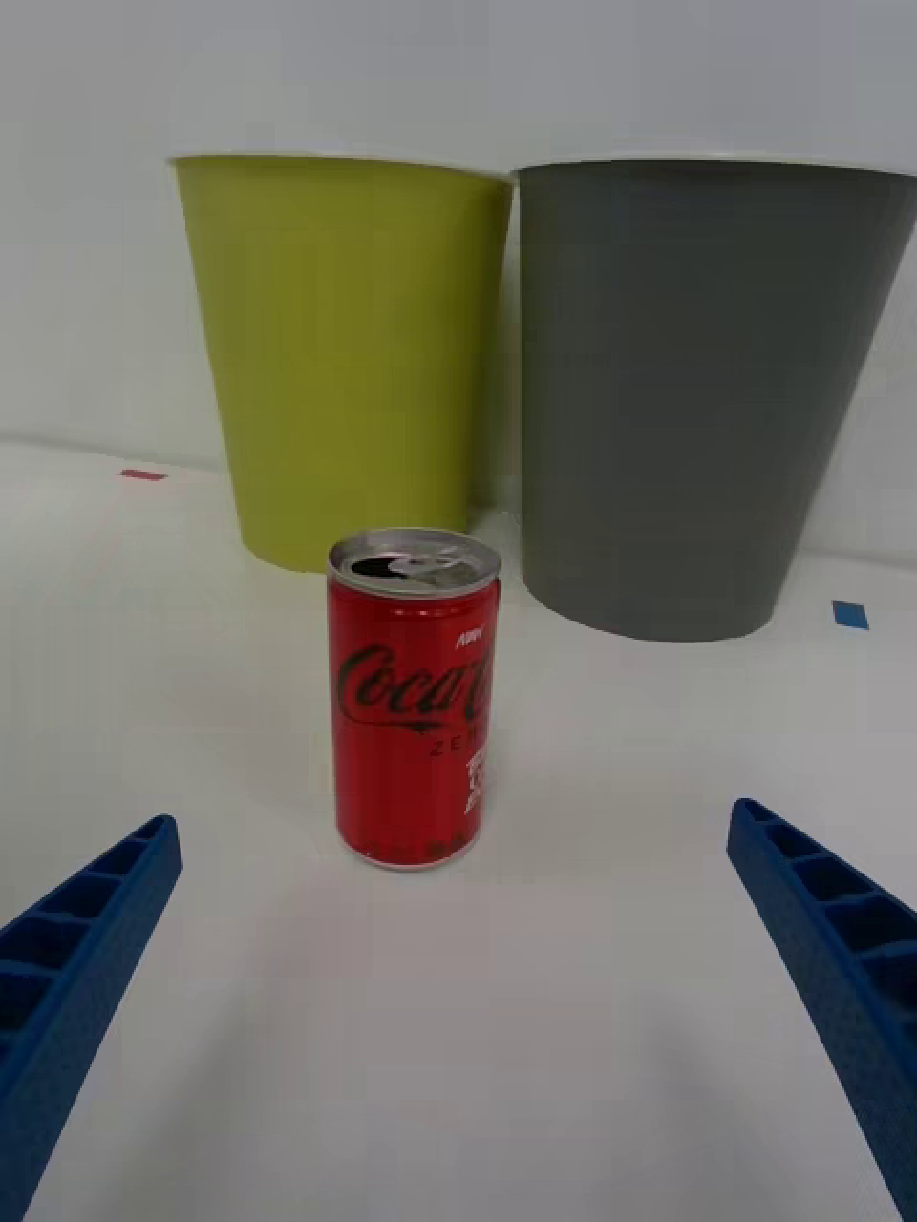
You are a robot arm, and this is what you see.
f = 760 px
Prompt: how long is the can
Response: About 111 mm.

Prompt: 100 mm: is the can wider than that?
Response: No.

Prompt: How far into the scene is the can, counting from the camera?
Response: About 217 mm.

